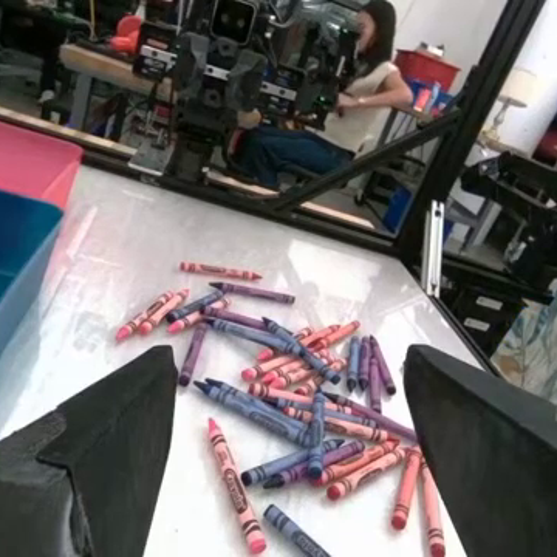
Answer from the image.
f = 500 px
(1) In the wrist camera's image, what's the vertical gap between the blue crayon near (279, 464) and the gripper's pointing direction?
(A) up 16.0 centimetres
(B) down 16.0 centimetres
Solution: B
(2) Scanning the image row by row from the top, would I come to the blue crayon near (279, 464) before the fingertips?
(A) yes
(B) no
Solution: B
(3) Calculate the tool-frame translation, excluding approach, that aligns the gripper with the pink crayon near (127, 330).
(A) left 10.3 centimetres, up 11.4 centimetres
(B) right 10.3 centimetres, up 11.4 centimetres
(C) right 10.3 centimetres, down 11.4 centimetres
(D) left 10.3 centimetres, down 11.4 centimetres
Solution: D
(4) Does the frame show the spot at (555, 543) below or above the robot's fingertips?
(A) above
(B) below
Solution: B
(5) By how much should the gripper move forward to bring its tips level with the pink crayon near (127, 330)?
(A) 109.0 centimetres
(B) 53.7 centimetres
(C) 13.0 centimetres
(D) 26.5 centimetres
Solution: D
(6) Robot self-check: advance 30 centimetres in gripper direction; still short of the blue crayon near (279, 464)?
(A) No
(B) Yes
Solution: A
